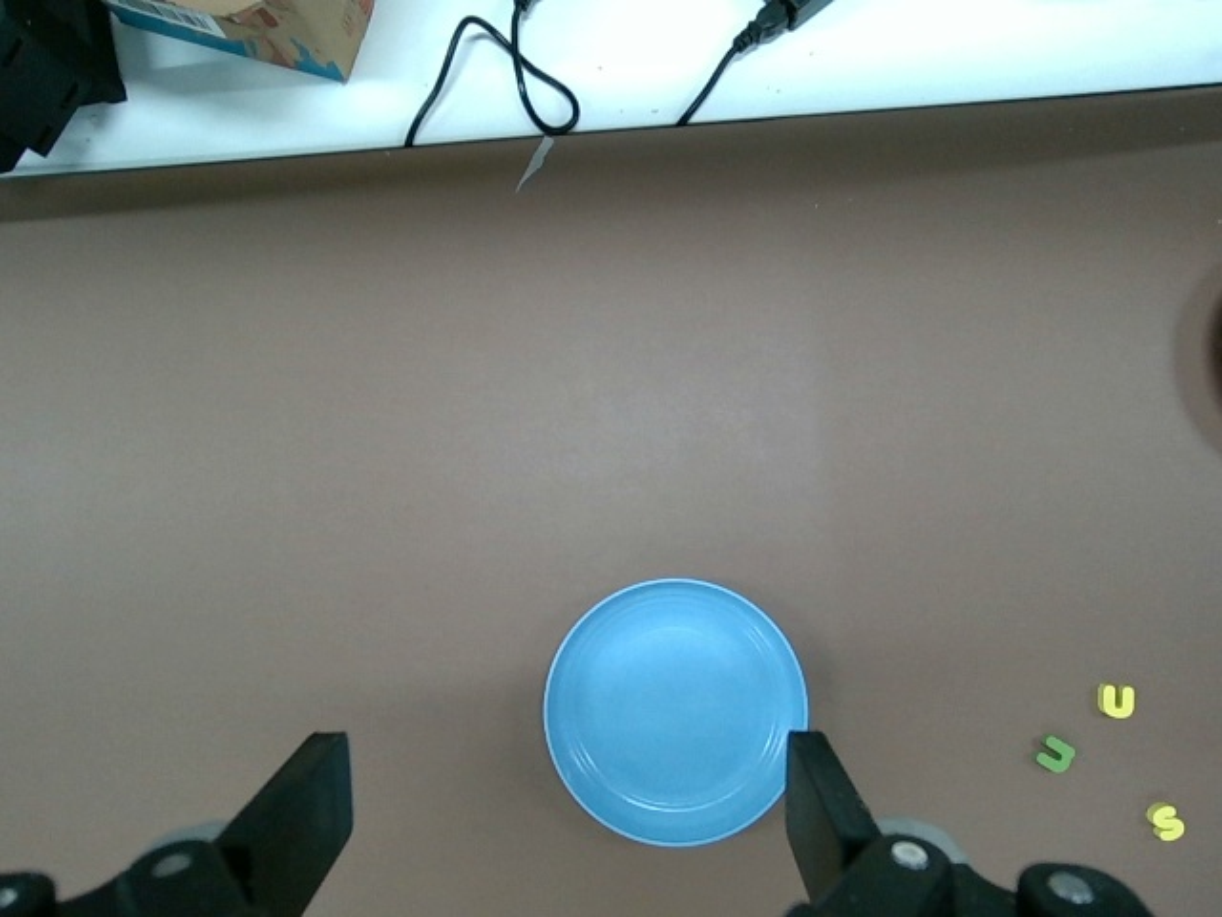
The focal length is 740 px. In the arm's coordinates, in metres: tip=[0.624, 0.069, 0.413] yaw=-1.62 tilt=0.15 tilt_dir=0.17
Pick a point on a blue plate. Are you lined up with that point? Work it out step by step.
Blue plate: pixel (676, 688)
Spot straight below the gripper: (623, 576)
Gap right in the image ≈ 0.039 m
Gap up in the image ≈ -0.087 m
Image right, in the arm's axes = (cos(yaw), sin(yaw)) = (cos(-1.62), sin(-1.62)) = (-0.049, -0.999)
Image up, in the arm's axes = (-sin(yaw), cos(yaw)) = (0.999, -0.049)
Move = gap right × image right + gap up × image up = 0.039 × (-0.049, -0.999) + (-0.087) × (0.999, -0.049) = (-0.089, -0.035) m
New position = tip + move = (0.624, 0.069) + (-0.089, -0.035) = (0.535, 0.034) m
Length of the move = √((-0.089)² + (-0.035)²) = 0.096 m
Lined up (within 0.02 m)? 0.096 ≥ 0.02, so no
